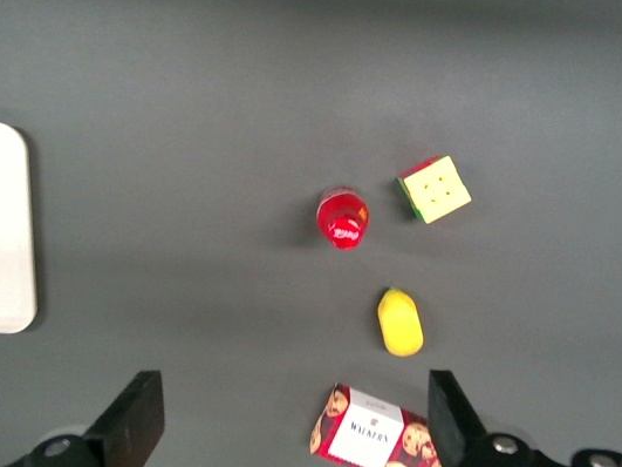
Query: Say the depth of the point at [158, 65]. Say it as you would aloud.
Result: fifty-two centimetres
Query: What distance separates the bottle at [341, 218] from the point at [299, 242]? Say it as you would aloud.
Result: thirteen centimetres
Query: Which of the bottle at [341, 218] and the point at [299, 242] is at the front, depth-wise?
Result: the bottle at [341, 218]
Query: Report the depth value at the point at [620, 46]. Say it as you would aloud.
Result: fifty centimetres
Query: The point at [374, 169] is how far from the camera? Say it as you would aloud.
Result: fifty-four centimetres
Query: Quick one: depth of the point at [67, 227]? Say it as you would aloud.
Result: fifty-six centimetres
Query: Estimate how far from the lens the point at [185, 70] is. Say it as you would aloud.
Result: fifty-two centimetres
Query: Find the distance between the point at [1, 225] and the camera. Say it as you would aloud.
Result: fifty-six centimetres
